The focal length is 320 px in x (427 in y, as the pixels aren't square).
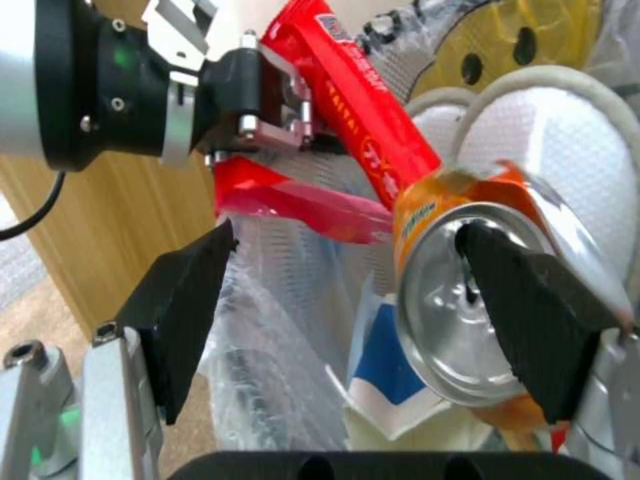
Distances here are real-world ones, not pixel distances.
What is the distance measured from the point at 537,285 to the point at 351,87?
0.127 m

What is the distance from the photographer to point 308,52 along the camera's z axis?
193 mm

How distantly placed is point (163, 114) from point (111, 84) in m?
0.026

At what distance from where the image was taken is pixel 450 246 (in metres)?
0.131

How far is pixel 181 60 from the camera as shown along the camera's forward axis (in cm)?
16.6

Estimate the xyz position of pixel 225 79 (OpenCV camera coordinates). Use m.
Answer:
(-0.050, -0.063, 0.168)

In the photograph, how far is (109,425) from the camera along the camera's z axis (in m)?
0.060

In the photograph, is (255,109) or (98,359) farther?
(255,109)

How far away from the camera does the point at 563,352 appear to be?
0.082 m

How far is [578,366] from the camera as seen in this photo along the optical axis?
7.8cm

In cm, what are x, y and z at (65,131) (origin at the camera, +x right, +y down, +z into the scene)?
(-12.4, -4.0, 15.5)

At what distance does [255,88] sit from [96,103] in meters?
0.081

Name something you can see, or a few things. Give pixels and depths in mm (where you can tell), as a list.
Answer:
- red wrapper [364,107]: 179 mm
- orange can [459,267]

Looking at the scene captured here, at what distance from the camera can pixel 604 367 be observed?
72 millimetres

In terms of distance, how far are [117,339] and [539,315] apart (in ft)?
0.360

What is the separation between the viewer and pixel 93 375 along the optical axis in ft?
0.221

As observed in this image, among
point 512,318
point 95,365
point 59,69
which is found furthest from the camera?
point 59,69

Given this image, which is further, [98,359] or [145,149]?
[145,149]
